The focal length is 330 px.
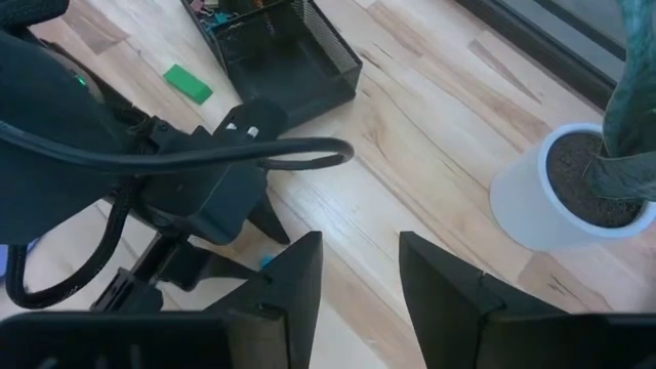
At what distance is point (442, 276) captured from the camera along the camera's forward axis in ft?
0.24

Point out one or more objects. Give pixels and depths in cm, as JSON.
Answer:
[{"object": "green eraser", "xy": [189, 84], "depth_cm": 33.4}]

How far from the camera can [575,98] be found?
14.51 inches

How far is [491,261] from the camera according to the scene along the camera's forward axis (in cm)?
29.9

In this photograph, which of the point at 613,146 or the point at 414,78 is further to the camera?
the point at 414,78

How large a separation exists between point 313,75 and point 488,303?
326 mm

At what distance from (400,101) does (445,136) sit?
0.194 ft

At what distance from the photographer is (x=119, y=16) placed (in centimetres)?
36.4

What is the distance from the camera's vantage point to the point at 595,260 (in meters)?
0.31

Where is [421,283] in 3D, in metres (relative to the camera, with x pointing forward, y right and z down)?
(0.086, 0.024, 0.025)

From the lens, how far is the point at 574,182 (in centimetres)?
25.3

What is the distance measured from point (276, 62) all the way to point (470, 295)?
0.34 metres

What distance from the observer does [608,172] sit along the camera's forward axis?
0.705ft

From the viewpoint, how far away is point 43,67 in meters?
0.11

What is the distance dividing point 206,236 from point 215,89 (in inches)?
8.34

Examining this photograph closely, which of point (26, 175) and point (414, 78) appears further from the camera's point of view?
point (414, 78)

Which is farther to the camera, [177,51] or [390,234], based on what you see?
[177,51]

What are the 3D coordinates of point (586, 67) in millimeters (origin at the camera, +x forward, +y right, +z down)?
(364, 284, -131)
